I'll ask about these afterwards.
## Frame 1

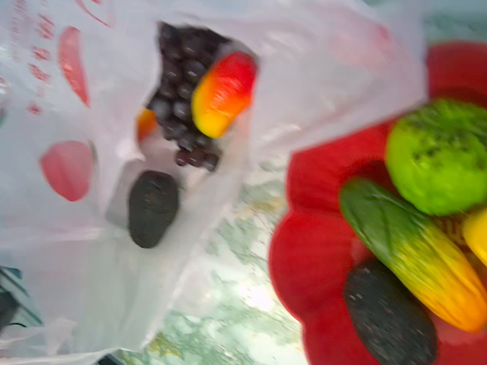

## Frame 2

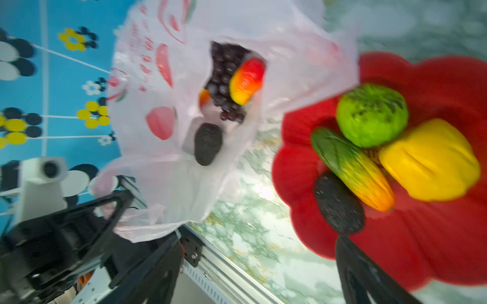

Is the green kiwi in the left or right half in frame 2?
right
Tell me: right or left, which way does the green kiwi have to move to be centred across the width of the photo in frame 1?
left
